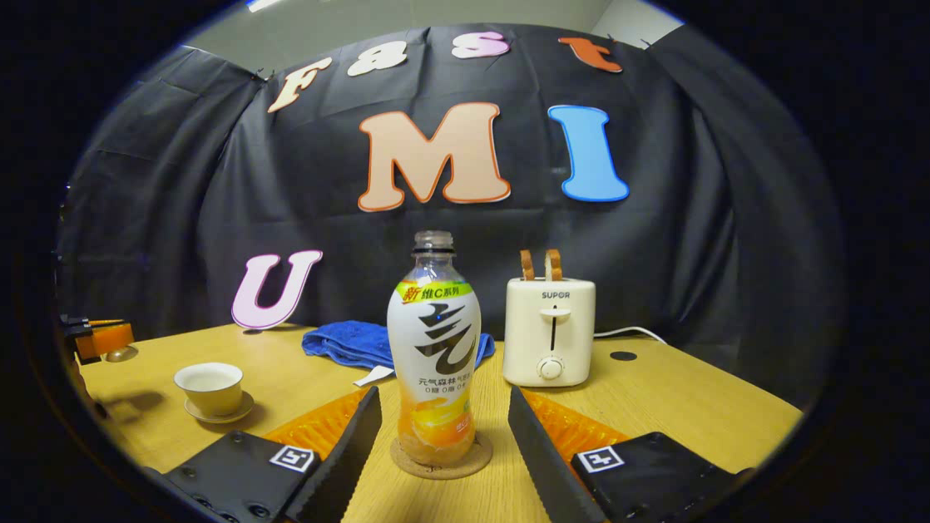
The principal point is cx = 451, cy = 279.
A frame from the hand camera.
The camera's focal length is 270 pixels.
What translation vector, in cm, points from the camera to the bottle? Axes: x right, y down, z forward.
(-1.1, 1.9, 16.4)
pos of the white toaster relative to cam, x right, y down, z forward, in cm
(13.3, 4.0, 35.2)
